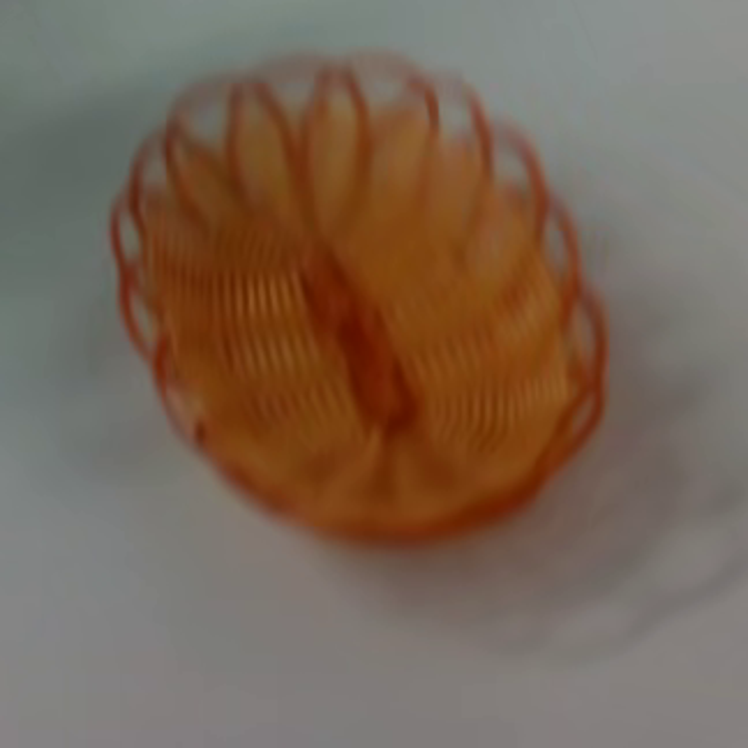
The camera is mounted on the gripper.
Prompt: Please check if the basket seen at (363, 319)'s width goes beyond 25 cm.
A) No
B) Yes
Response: A) No

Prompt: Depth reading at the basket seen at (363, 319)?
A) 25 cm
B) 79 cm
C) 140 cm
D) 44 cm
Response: D) 44 cm

